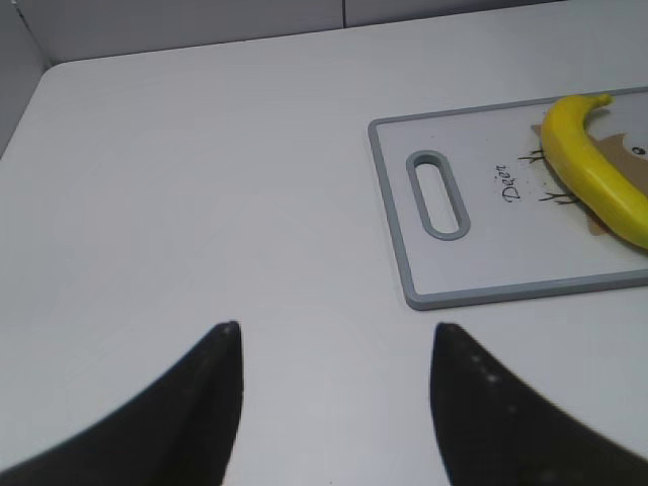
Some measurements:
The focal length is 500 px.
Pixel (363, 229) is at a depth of 44.0 centimetres.
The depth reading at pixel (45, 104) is 60.3 centimetres.
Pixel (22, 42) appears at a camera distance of 60.7 centimetres.
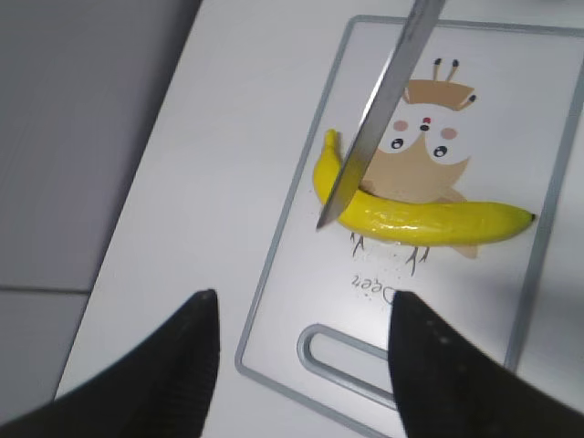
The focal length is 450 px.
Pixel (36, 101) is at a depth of 42.1 centimetres.
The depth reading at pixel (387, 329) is 38.1 centimetres.
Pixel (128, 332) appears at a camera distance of 49.6 centimetres.
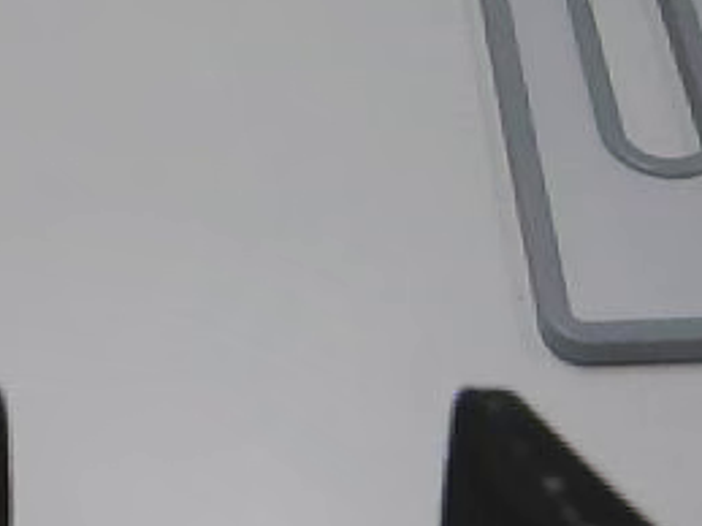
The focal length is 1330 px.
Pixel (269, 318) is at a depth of 40.1 centimetres.
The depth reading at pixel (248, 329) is 39.9 centimetres.
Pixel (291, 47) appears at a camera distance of 46.2 centimetres.
